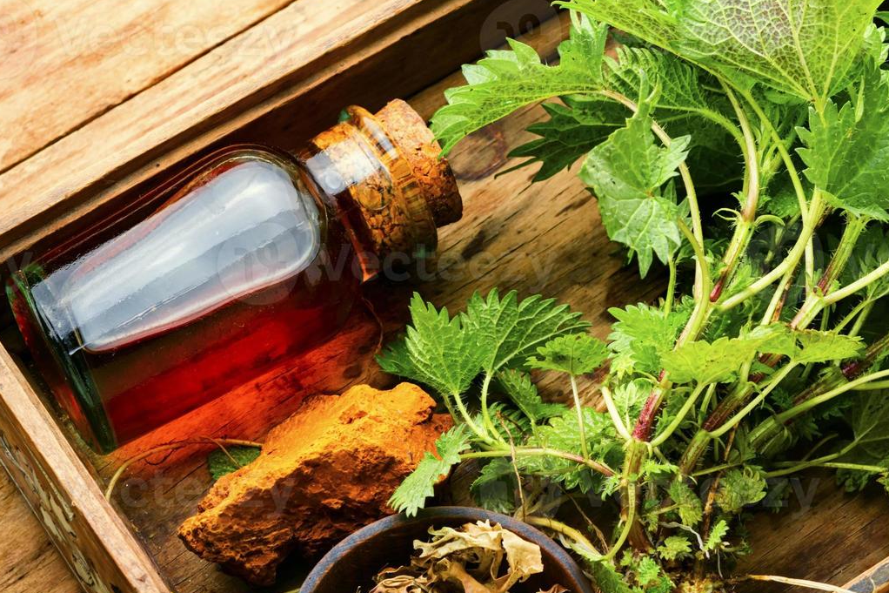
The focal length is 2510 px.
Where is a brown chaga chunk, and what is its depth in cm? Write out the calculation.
Location: (315, 479)
Endpoints: (201, 556), (431, 400)
Size in the image = sqrt((431 - 201)^2 + (556 - 400)^2) = 278 px
Actual size ≈ 7.1 cm
Distance from the camera = focal length * actual size / size in the image = 2510 * 7.1 / 278 = 64.1 cm
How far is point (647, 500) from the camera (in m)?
0.633
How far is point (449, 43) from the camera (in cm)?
68.7
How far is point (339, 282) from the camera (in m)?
0.651
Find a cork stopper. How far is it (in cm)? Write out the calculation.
Location: (391, 178)
Endpoints: (355, 105), (426, 247)
Size in the image = sqrt((426 - 355)^2 + (247 - 105)^2) = 159 px
Actual size ≈ 4.1 cm
Distance from the camera = focal length * actual size / size in the image = 2510 * 4.1 / 159 = 64.7 cm
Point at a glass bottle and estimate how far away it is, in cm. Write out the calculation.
Location: (228, 268)
Endpoints: (42, 374), (440, 151)
Size in the image = sqrt((440 - 42)^2 + (374 - 151)^2) = 456 px
Actual size ≈ 11.7 cm
Distance from the camera = focal length * actual size / size in the image = 2510 * 11.7 / 456 = 64.4 cm
